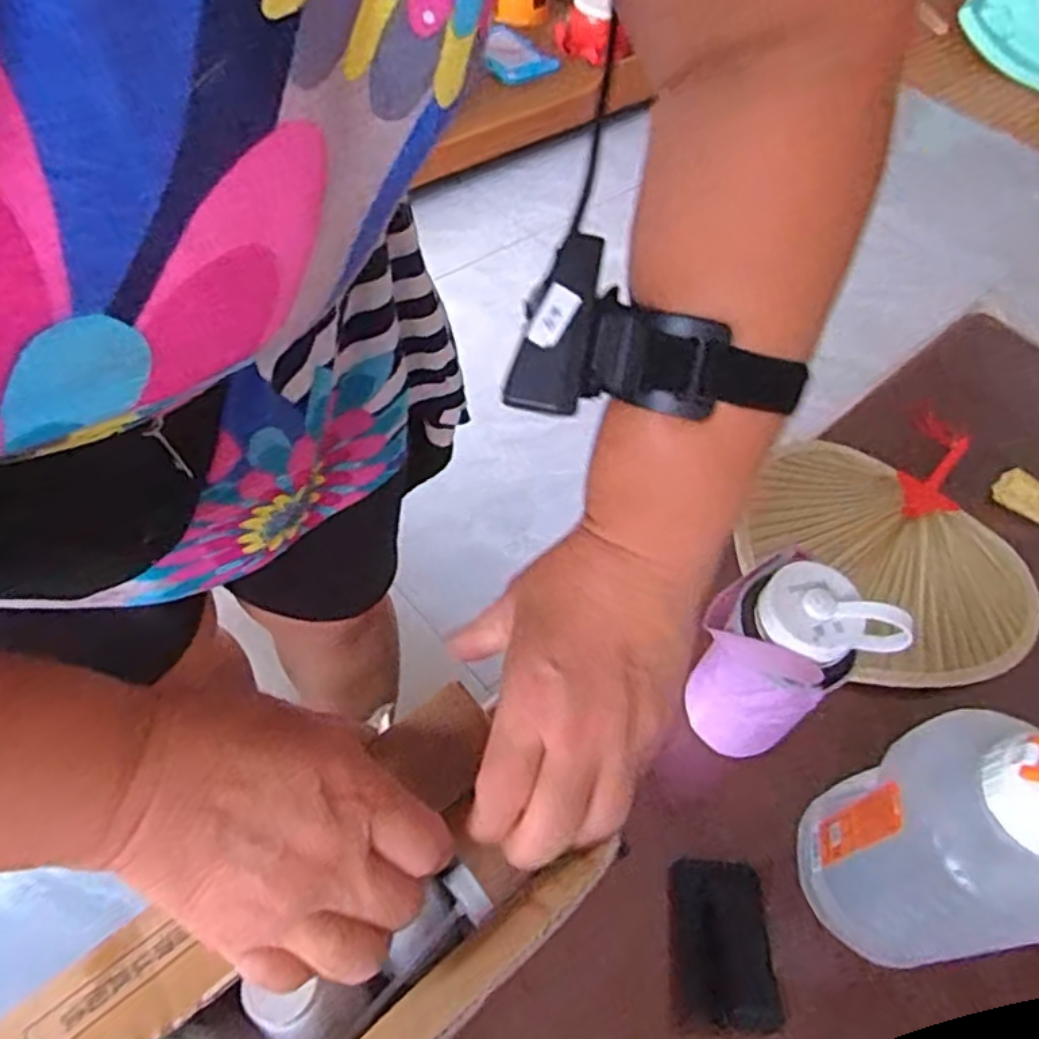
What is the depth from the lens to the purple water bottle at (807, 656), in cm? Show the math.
Edge pixels: (707, 747), (899, 607)
Physical span parallel to the image plane ≈ 17.5 cm
Span in the image = √((899 - 707)² + (747 - 607)²) = 238 px
Focal length ≈ 760 px
Depth = focal length · physical span / span in the image = 760 · 17.5 / 238 = 55.9 cm
